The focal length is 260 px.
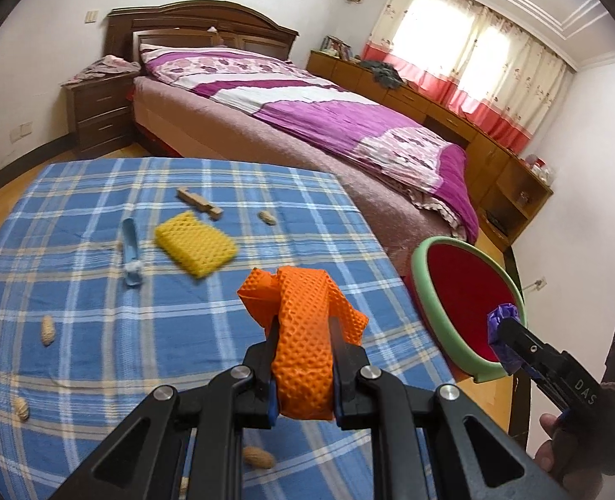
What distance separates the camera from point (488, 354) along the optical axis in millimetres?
338

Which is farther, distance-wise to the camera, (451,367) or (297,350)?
(451,367)

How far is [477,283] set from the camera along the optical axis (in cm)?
41.7

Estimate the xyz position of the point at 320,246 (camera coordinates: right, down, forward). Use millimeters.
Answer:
(17, -5, 326)

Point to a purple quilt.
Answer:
(333, 119)

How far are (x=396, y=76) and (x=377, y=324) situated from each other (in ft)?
10.84

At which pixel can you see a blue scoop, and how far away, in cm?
[131,253], 22.1 cm

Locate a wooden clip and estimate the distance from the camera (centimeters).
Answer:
(199, 203), 29.9 centimeters

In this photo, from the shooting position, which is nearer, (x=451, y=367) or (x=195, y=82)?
(x=451, y=367)

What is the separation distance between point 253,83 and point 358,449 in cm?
160.5

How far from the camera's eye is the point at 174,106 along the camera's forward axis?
0.97 meters

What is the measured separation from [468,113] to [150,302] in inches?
138.48

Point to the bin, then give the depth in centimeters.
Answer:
[467,299], 43.8 centimeters

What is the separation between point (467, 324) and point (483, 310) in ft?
0.16

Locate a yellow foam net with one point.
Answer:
(195, 244)

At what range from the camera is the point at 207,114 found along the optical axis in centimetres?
90.5

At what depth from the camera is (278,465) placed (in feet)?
0.46

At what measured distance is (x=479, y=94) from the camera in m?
2.18

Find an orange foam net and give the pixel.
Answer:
(302, 315)

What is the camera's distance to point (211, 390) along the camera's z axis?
0.212ft

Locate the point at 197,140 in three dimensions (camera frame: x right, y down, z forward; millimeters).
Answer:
(-482, -484, 988)

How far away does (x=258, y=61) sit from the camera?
5.546ft

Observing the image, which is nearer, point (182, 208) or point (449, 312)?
point (182, 208)
